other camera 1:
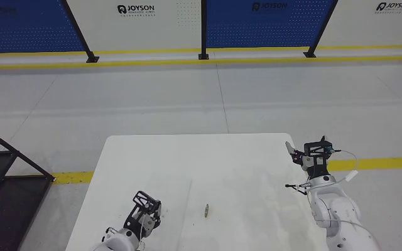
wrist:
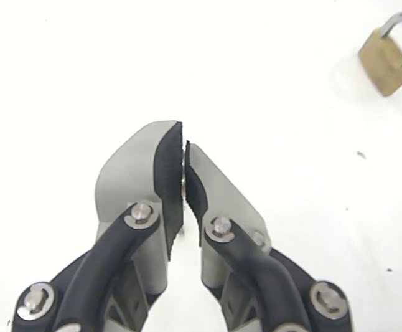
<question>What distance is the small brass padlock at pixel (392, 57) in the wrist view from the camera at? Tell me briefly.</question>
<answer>Estimated at 21.1 centimeters.</answer>
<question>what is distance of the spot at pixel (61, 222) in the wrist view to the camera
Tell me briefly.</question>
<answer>Around 24.9 centimeters.</answer>
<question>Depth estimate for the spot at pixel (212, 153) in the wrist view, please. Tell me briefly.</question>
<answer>The spot at pixel (212, 153) in the wrist view sits about 24.4 centimeters away.</answer>
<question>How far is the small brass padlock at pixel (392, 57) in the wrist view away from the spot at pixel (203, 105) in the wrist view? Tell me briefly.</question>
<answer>Just about 14.7 centimeters.</answer>
